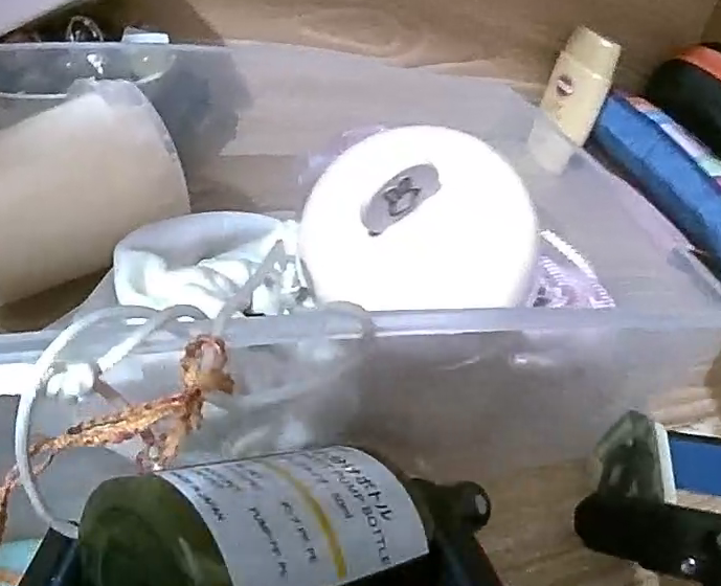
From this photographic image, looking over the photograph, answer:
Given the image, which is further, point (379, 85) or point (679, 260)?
point (379, 85)

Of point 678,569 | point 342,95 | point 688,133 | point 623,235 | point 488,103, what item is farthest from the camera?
point 688,133

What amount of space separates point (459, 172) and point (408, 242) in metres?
0.021

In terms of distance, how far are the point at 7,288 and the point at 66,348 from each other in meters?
0.097

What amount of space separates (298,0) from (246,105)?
130mm

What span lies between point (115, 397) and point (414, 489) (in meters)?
0.056

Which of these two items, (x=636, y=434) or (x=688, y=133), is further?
(x=688, y=133)

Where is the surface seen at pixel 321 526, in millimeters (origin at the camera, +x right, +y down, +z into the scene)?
(-6, 37, 97)

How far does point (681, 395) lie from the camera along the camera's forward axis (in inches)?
10.79

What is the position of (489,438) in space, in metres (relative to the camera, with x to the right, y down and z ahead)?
(0.038, 0.042, 0.183)

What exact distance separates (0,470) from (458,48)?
0.374 m

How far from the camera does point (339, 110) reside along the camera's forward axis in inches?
10.42

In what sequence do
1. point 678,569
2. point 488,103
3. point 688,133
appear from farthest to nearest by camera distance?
point 688,133, point 488,103, point 678,569

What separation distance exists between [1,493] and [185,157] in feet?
0.573

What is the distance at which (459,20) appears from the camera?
15.10 inches

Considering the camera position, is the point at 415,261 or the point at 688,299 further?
the point at 688,299

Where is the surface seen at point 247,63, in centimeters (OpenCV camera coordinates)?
(-4.1, -9.0, 23.6)

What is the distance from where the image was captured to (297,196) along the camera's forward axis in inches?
11.39

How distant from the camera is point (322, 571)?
91 millimetres

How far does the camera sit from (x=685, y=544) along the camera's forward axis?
0.141m

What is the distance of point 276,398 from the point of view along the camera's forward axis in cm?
12.8

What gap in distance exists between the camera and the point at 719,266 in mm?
337

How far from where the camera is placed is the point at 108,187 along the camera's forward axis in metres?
0.178
